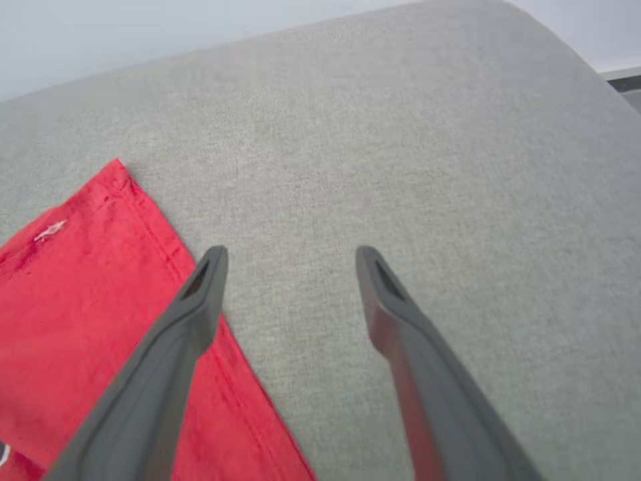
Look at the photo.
Operator: What depth would a depth sensor at the camera report for point (623, 308)?
[A] 9.2 centimeters
[B] 2.2 centimeters
[C] 4.5 centimeters
[D] 18.6 centimeters
Robot: [D] 18.6 centimeters
Operator: Depth estimate for point (569, 199), please.
[A] 22.2 centimeters
[B] 11.8 centimeters
Robot: [A] 22.2 centimeters
Operator: how much further back is point (392, 26) compared to point (236, 417)
[A] 18.2 centimeters
[B] 77.9 centimeters
[C] 37.7 centimeters
[D] 161.0 centimeters
Robot: [A] 18.2 centimeters
Operator: From the viewpoint of this shot, is point (545, 339) under 40 centimeters away?
[A] Yes
[B] No
Robot: [A] Yes
Operator: please estimate depth for point (239, 30)
[A] 36.1 centimeters
[B] 51.6 centimeters
Robot: [B] 51.6 centimeters
Operator: Say how far point (569, 199) is from point (236, 417).
[A] 50.3 centimeters
[B] 24.2 centimeters
[C] 217.7 centimeters
[D] 104.7 centimeters
Robot: [B] 24.2 centimeters
Operator: Next, the distance between point (392, 26) and point (623, 308).
[A] 67.9 centimeters
[B] 7.2 centimeters
[C] 15.3 centimeters
[D] 32.2 centimeters
Robot: [D] 32.2 centimeters
